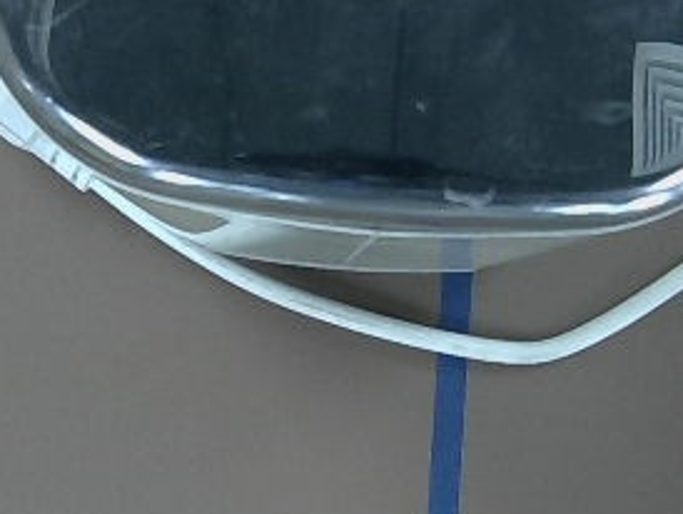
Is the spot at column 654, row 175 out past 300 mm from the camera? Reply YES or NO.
NO
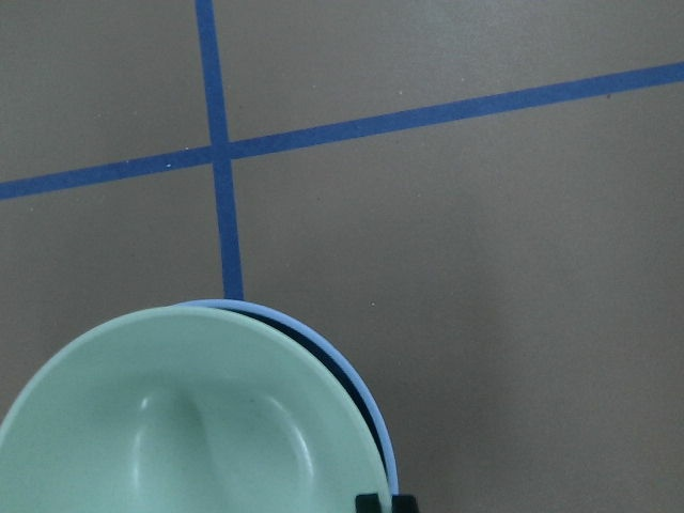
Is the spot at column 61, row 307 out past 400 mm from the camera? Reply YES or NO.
NO
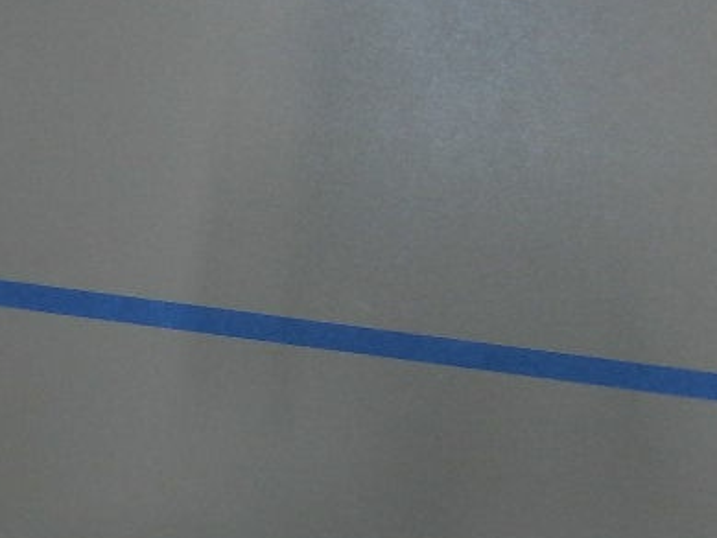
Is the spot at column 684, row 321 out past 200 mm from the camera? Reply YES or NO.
YES
